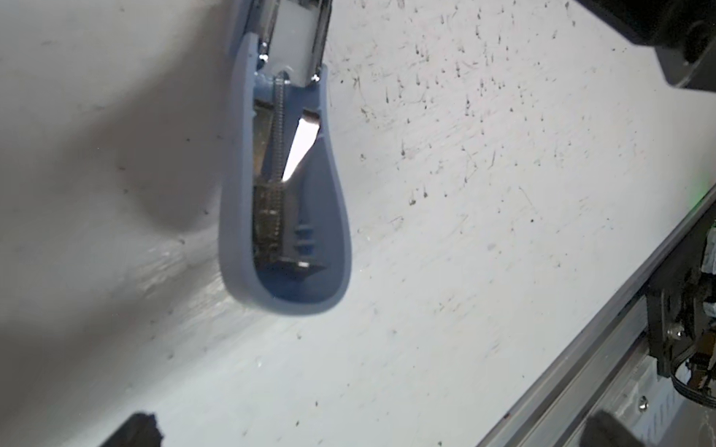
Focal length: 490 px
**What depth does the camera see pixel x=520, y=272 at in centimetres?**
22.8 centimetres

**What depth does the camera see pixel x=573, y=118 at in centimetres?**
23.8 centimetres

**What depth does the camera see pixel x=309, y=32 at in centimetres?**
12.3 centimetres

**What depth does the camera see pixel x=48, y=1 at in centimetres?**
9.7 centimetres

